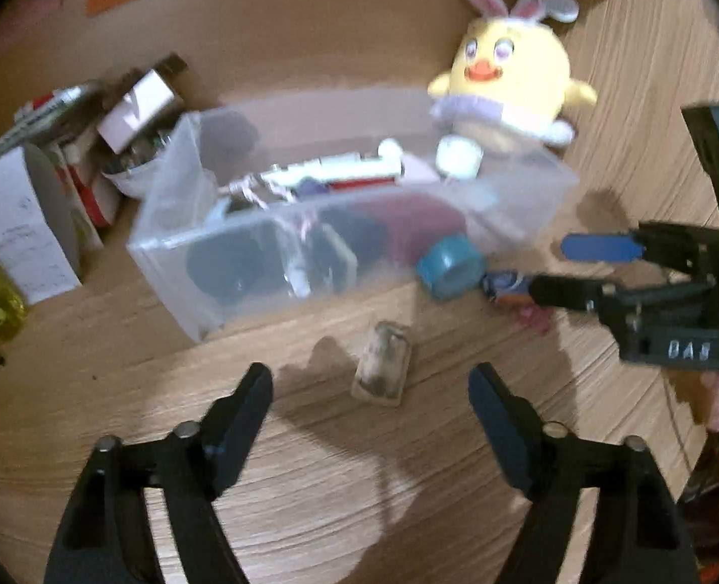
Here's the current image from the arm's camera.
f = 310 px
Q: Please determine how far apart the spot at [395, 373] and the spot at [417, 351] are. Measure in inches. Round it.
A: Approximately 1 inch.
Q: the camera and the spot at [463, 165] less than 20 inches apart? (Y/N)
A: Y.
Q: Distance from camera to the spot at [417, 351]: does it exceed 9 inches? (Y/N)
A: N.
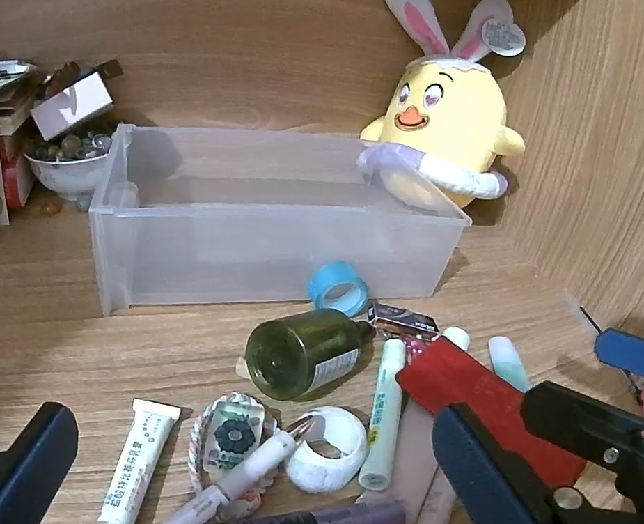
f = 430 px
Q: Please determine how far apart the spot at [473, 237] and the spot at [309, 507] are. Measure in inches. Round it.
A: Approximately 14 inches.
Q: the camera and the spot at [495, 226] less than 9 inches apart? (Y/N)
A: N.
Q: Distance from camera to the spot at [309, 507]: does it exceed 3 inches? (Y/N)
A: Y.
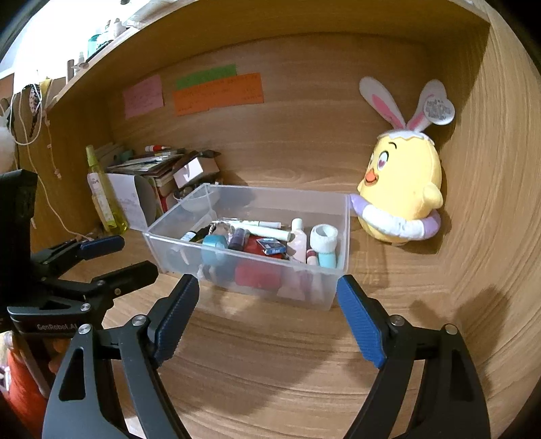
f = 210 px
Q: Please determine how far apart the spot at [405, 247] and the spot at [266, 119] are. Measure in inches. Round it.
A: Approximately 13 inches.
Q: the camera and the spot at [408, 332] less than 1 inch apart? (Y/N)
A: N.
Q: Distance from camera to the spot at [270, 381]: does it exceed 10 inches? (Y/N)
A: N.
